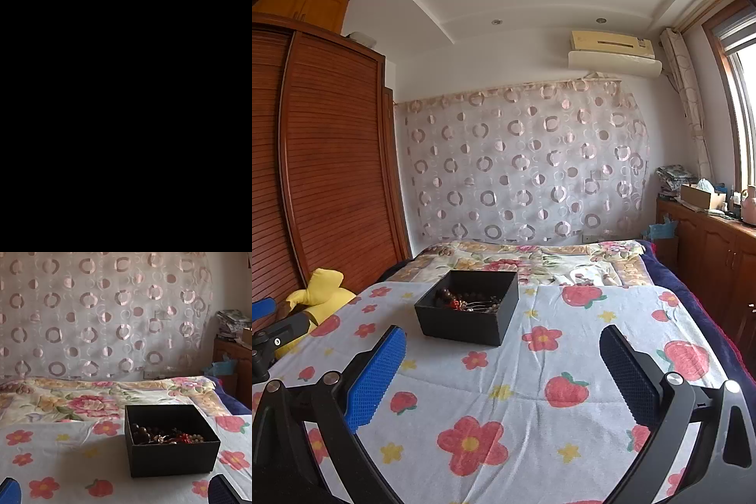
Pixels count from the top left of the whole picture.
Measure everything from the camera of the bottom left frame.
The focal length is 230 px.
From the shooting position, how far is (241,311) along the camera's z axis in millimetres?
2298

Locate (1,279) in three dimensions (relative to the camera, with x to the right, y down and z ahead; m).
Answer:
(-1.110, -0.956, 1.801)

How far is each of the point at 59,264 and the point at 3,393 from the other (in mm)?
1304

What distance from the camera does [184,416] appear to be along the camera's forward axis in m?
0.42

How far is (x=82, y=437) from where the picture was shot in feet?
1.35

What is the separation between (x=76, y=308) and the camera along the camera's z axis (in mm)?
2032

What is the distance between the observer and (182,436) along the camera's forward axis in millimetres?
380

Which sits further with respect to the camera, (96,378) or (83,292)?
(96,378)

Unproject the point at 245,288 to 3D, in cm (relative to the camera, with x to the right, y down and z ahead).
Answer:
(129.5, -101.3, 218.9)

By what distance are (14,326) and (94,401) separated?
127.9 centimetres

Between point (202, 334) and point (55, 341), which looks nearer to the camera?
point (55, 341)

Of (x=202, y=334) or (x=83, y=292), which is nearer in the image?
(x=83, y=292)

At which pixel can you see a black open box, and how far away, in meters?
(171, 445), 0.295 meters

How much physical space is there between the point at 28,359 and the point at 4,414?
3.980ft

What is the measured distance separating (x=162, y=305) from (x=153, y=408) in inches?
75.28

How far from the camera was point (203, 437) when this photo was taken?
13.96 inches

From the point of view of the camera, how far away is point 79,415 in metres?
1.06

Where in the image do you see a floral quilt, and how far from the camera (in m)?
(100,397), 1.298 m

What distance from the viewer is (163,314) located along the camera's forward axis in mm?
2173
